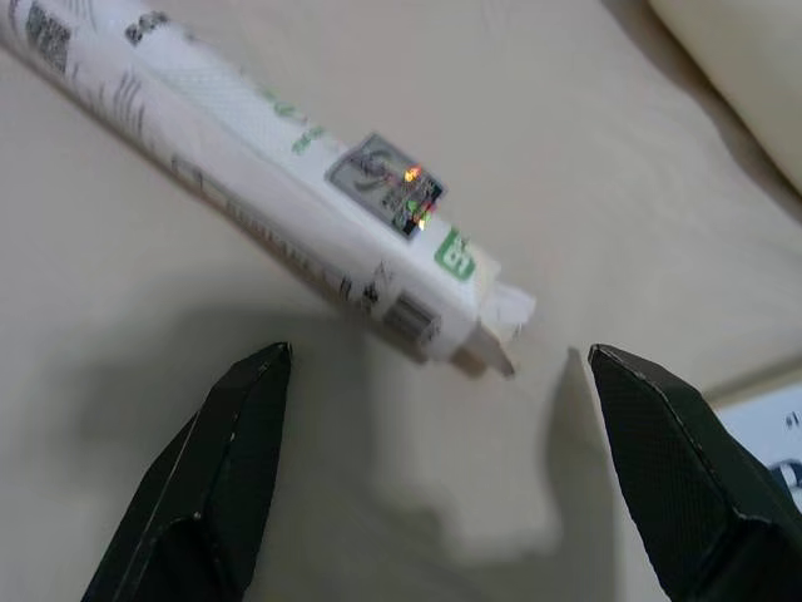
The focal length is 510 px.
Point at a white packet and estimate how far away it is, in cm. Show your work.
Location: (346, 213)
Edge pixels: (233, 218), (306, 118)
Size in the image = √((306 − 233)² + (218 − 118)²) = 124 px
Physical size ≈ 2.5 cm
Distance = focal length × physical size ÷ size in the image = 510 × 2.5 ÷ 124 = 10.3 cm
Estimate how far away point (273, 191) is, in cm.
9.6
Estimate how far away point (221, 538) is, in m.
0.068
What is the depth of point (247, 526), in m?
0.076
